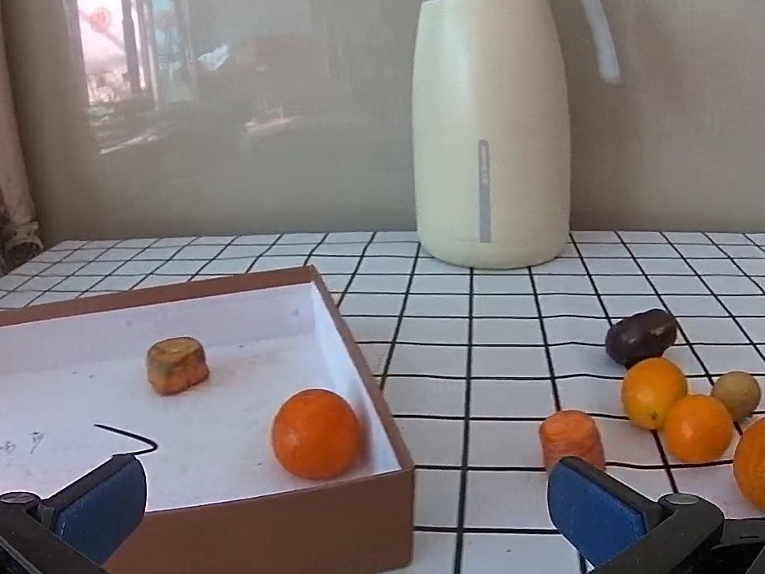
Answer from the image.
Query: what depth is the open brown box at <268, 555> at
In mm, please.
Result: 192 millimeters
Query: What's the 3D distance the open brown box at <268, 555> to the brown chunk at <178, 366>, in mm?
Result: 152 millimeters
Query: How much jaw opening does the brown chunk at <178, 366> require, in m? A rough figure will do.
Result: 0.03 meters
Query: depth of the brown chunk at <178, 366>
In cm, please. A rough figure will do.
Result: 32 centimeters
